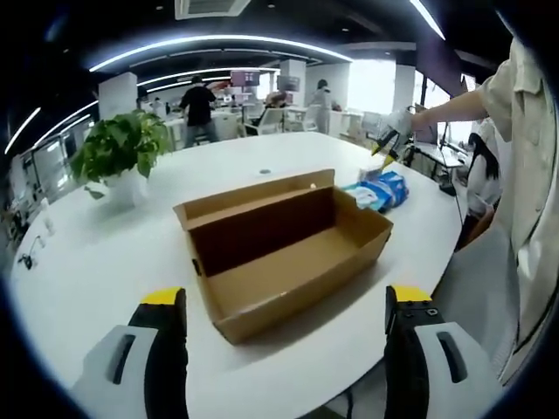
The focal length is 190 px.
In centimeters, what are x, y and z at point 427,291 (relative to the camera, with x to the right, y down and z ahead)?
(26.1, 15.5, 24.0)

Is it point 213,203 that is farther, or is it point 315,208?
point 213,203

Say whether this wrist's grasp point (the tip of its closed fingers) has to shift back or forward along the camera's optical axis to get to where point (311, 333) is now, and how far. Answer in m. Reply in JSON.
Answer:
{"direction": "forward", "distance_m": 0.082}

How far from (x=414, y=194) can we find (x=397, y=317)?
0.642 metres

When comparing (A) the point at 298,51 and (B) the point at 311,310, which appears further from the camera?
(A) the point at 298,51

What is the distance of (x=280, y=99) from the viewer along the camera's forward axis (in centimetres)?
236.5

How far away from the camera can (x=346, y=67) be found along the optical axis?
4406mm

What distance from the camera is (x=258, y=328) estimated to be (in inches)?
7.49

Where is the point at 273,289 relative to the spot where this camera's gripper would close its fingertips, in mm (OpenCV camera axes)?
(-17, 75, 141)

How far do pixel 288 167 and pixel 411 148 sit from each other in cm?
73.0

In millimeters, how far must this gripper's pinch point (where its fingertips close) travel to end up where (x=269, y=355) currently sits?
148

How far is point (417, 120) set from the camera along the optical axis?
15.60 inches

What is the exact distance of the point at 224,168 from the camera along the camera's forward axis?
26.35 inches

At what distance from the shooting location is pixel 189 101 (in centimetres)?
205.5

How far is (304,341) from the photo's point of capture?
0.646 ft

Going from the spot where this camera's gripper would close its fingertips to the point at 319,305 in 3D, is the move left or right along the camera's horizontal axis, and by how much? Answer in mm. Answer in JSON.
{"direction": "right", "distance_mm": 51}

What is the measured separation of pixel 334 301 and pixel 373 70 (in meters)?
5.973

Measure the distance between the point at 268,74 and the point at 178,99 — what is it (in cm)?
322.9

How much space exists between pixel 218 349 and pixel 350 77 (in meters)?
6.418

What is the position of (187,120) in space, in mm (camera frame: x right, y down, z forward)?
(-1462, -1289, 2224)

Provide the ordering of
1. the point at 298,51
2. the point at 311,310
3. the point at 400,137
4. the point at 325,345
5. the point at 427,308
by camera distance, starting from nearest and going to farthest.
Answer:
the point at 427,308
the point at 325,345
the point at 311,310
the point at 400,137
the point at 298,51

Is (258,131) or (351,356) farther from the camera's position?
(258,131)

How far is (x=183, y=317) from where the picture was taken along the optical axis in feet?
0.272

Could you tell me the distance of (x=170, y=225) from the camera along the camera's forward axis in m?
0.379

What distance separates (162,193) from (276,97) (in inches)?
92.60

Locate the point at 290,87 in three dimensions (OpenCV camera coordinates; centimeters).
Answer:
(8.3, -252.1, 327.8)

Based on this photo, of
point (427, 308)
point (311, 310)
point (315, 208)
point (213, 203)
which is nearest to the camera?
point (427, 308)
